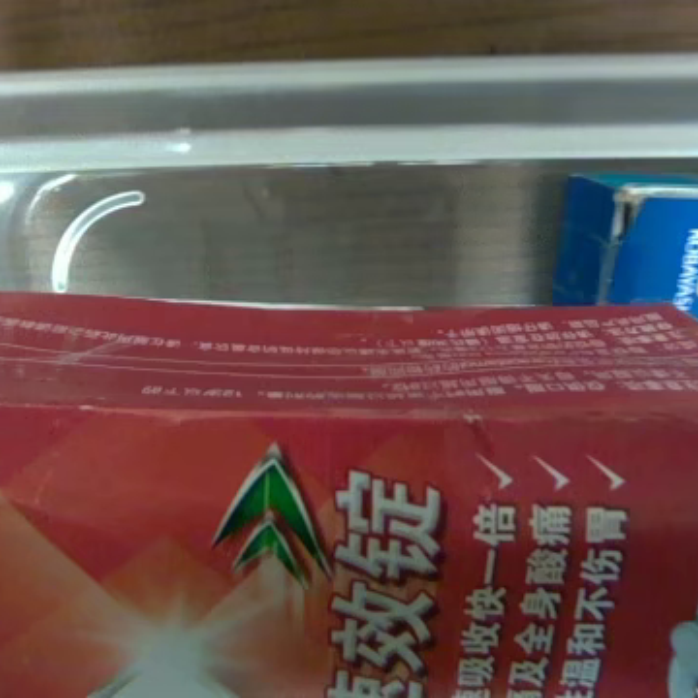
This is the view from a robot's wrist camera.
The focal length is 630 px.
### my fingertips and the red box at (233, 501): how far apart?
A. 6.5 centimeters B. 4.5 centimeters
B

